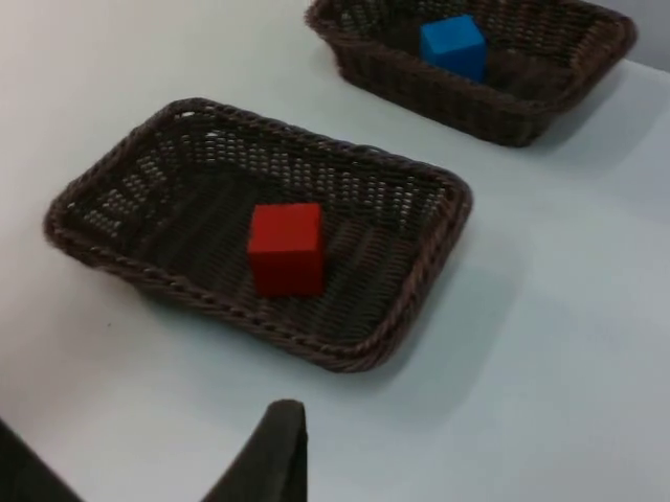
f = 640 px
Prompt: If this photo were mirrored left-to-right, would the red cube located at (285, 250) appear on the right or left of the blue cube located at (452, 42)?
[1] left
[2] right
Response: 2

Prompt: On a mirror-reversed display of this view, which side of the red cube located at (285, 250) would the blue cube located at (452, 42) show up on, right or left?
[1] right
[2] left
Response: 2

